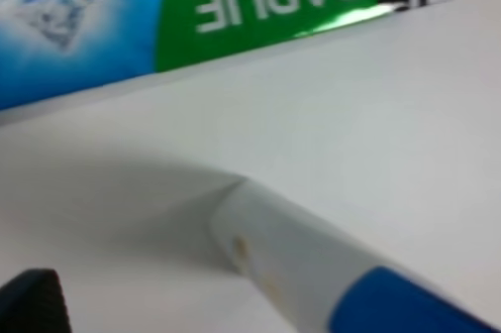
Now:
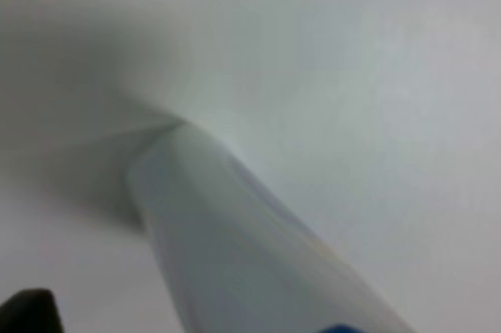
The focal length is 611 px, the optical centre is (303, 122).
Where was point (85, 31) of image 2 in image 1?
[176, 144]
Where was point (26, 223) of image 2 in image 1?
[143, 295]
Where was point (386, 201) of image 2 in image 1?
[402, 243]
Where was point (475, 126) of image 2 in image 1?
[456, 176]
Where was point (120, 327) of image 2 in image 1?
out of view
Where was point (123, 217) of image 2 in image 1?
[212, 281]
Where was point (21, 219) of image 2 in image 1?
[139, 292]
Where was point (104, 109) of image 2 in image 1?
[193, 198]
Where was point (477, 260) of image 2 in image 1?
[479, 283]
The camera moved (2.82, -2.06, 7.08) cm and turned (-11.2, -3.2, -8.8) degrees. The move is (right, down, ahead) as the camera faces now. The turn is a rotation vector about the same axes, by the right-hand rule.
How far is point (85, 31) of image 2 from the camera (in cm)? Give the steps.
In image 1: (176, 144)
Lens distortion: small
With the camera's turn undone = (176, 144) rotated by (11.2, 3.2, 8.8) degrees = (217, 7)
Parallax in x = 217 − 85 = 132 px
Pixels from centre = 217 − 303 = -86 px
Depth = (focal length × move right − pixels from centre × move ahead) ÷ parallax = (611 × 2.82 − (-86) × 7.08) ÷ 132 = (1723.02 − (-608.88)) ÷ 132 = 2331.9 ÷ 132 = 17.7 cm
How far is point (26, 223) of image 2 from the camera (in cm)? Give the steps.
In image 1: (143, 295)
Lens distortion: small
With the camera's turn undone = (143, 295) rotated by (11.2, 3.2, 8.8) degrees = (169, 148)
Parallax in x = 169 − 26 = 143 px
Pixels from centre = 169 − 303 = -134 px
Depth = (focal length × move right − pixels from centre × move ahead) ÷ parallax = (611 × 2.82 − (-134) × 7.08) ÷ 143 = (1723.02 − (-948.72)) ÷ 143 = 2671.74 ÷ 143 = 18.7 cm
